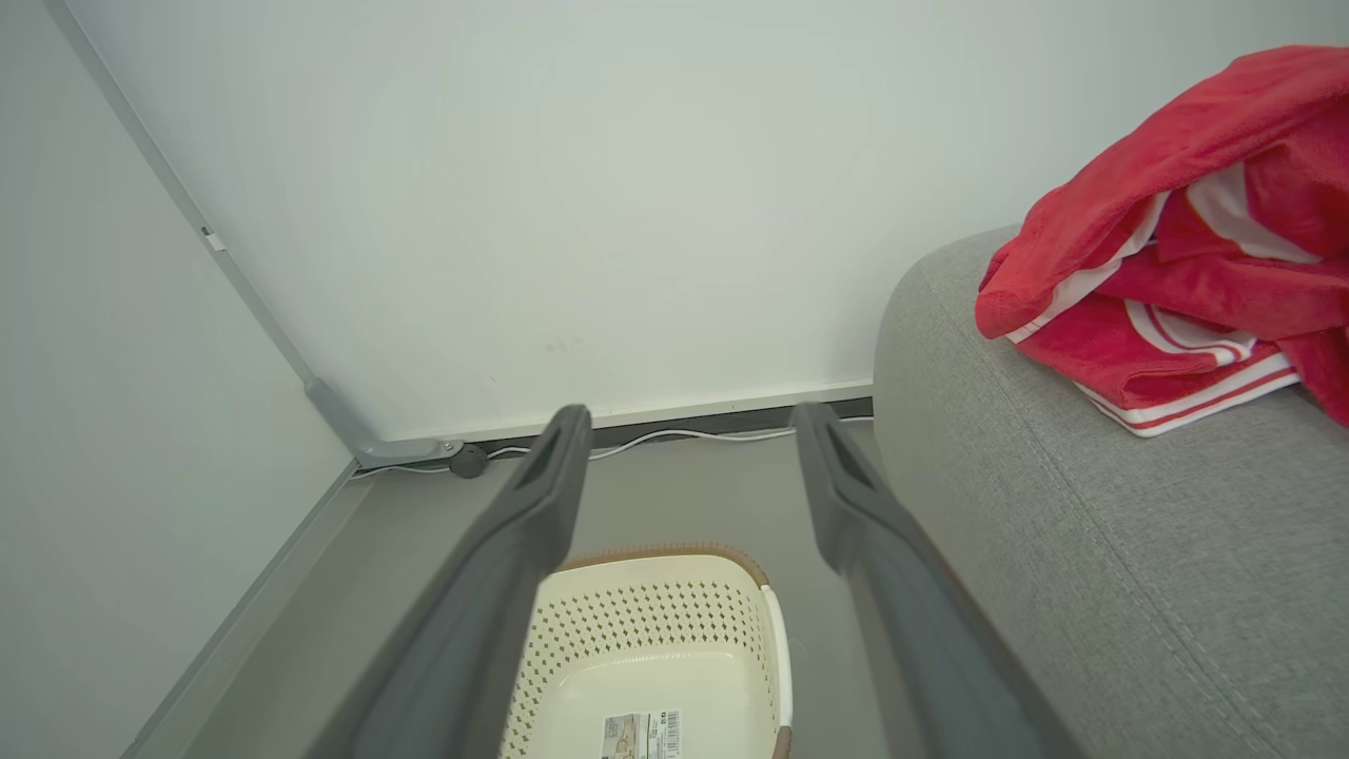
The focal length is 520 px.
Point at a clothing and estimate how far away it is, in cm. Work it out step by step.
Position in the image: (1149, 264)
Opposite edges: (1161, 109), (1161, 431)
Span in the image = 431 - 109 = 322 px
Actual span: about 14.8 cm
Depth = focal length * actual span / span in the image = 520 * 14.8 / 322 = 23.9 cm
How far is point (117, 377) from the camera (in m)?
0.532
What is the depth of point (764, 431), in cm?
74.9
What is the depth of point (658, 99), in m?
0.539
